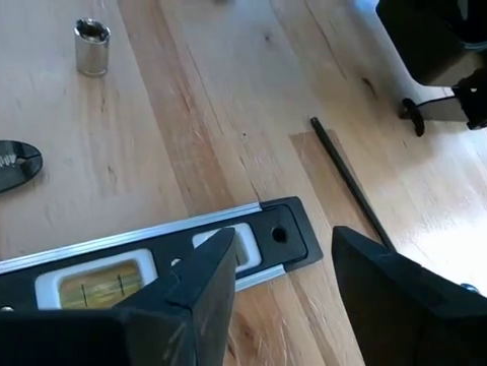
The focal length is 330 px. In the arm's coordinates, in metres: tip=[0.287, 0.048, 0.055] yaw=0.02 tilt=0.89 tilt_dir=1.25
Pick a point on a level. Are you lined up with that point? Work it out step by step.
Level: pixel (79, 276)
Spot straight below the gripper: (222, 279)
Error right in the image ≈ -0.065 m
Error up in the image ≈ -0.006 m
Image right, in the arm's axes = (cos(yaw), sin(yaw)) = (cos(0.02), sin(0.02)) = (1.000, 0.020)
Image up, in the arm's axes = (-sin(yaw), cos(yaw)) = (-0.020, 1.000)
Move = error right × image right + error up × image up = -0.065 × (1.000, 0.020) + (-0.006) × (-0.020, 1.000) = (-0.065, -0.007) m
New position = tip + move = (0.287, 0.048) + (-0.065, -0.007) = (0.222, 0.041) m
Distance to move = √((-0.065)² + (-0.007)²) = 0.065 m
Lined up (within 0.02 m)? 0.065 ≥ 0.02, so no
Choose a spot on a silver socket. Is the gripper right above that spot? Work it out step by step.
Silver socket: pixel (90, 31)
Spot straight below the gripper: (222, 279)
Error right in the image ≈ -0.086 m
Error up in the image ≈ 0.118 m
Image right, in the arm's axes = (cos(yaw), sin(yaw)) = (cos(0.02), sin(0.02)) = (1.000, 0.020)
Image up, in the arm's axes = (-sin(yaw), cos(yaw)) = (-0.020, 1.000)
Move = error right × image right + error up × image up = -0.086 × (1.000, 0.020) + 0.118 × (-0.020, 1.000) = (-0.088, 0.116) m
New position = tip + move = (0.287, 0.048) + (-0.088, 0.116) = (0.199, 0.164) m
Distance to move = √((-0.088)² + 0.116²) = 0.146 m
Lined up (within 0.02 m)? 0.146 ≥ 0.02, so no
